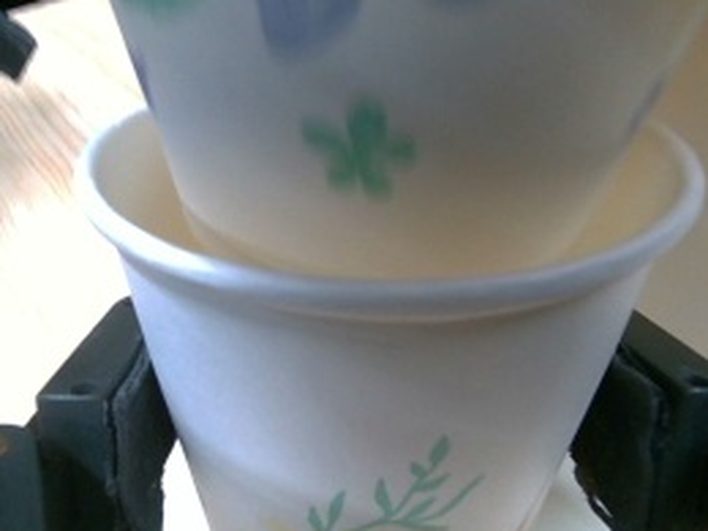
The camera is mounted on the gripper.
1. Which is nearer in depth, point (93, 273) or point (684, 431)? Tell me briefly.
Point (684, 431) is closer.
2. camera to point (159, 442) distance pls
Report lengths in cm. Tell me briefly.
Depth: 8 cm.
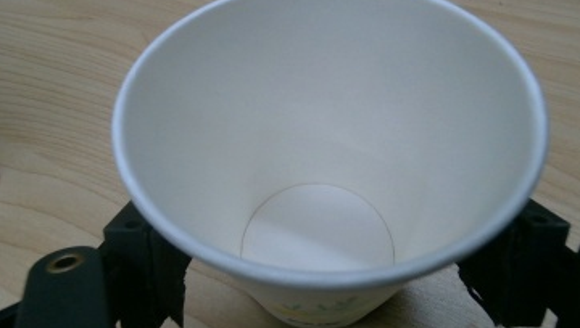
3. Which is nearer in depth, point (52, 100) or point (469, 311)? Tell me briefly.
Point (469, 311) is closer.
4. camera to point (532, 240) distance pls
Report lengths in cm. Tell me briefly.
Depth: 6 cm.
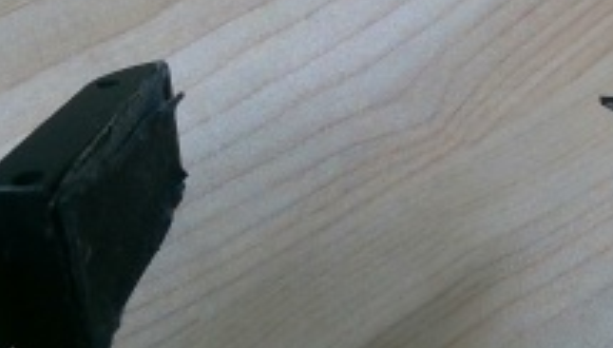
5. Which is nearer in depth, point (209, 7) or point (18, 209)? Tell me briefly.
Point (18, 209) is closer.
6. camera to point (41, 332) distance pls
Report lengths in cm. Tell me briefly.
Depth: 8 cm.
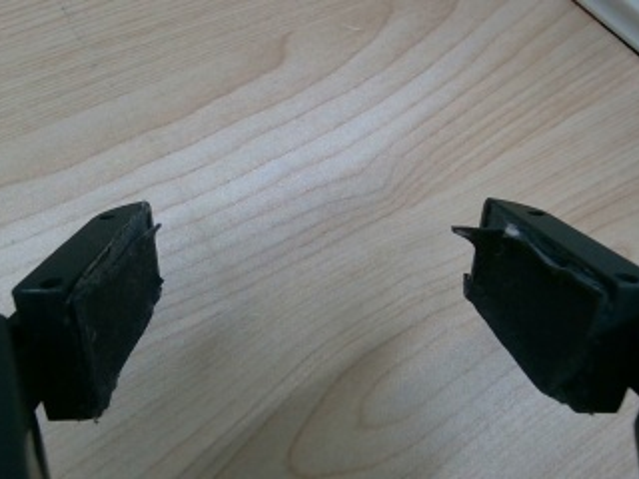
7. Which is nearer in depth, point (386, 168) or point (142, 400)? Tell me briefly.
Point (142, 400) is closer.
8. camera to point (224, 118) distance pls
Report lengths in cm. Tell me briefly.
Depth: 15 cm.
